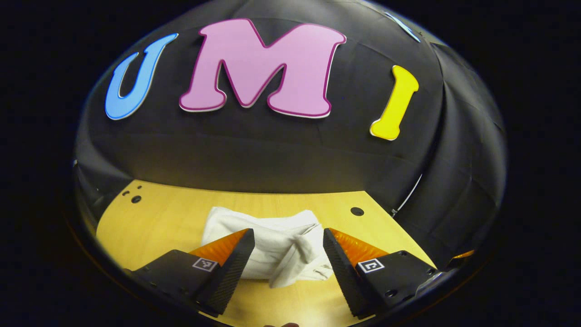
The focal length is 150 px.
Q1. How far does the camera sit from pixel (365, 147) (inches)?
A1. The camera is 16.7 in from pixel (365, 147).

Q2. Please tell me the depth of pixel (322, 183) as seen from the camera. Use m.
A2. The camera is 0.517 m from pixel (322, 183).

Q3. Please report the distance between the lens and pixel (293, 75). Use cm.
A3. The camera is 25.9 cm from pixel (293, 75).

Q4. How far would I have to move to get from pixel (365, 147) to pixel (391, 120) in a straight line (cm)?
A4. Looks like 13.9 cm.

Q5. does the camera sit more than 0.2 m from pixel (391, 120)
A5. Yes

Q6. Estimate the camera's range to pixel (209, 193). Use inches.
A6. About 18.7 in.

